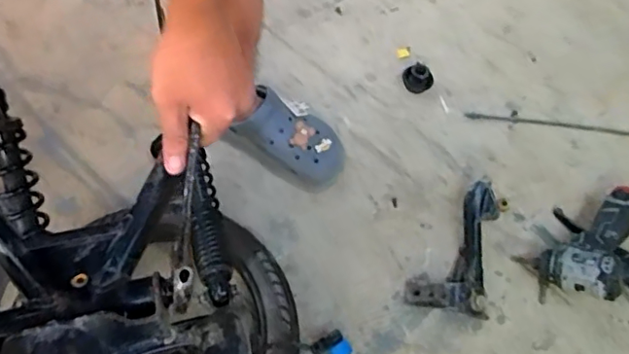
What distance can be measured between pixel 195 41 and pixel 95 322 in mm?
203

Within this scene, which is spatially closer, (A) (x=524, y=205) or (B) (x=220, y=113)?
(B) (x=220, y=113)

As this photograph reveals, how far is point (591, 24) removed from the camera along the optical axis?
1.100m

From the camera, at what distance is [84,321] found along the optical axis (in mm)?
357

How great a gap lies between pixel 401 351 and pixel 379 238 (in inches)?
6.49

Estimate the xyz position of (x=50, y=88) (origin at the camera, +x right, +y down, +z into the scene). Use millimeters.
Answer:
(-451, -151, 941)

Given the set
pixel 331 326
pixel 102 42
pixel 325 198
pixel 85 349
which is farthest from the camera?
pixel 102 42

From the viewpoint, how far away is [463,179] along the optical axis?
0.929 meters

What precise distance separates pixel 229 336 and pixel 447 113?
2.351 ft

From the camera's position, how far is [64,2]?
1.026 m

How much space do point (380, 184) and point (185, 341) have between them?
0.561 m

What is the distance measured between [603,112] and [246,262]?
70.1cm

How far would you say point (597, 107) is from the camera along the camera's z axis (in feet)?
3.344

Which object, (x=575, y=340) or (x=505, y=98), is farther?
(x=505, y=98)

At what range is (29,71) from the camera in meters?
0.943

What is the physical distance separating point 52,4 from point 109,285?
0.808 metres

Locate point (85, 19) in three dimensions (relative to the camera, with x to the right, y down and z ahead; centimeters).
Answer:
(-42.4, -29.1, 101.1)

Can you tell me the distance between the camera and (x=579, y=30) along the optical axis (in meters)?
1.088

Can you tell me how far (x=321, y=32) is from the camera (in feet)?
3.467

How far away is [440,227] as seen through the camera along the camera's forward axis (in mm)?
881

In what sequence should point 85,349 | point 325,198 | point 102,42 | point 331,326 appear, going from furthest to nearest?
point 102,42 > point 325,198 > point 331,326 > point 85,349

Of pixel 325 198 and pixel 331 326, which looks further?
pixel 325 198

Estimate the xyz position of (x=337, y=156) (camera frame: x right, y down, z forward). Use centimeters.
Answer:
(3.6, -3.4, 87.6)
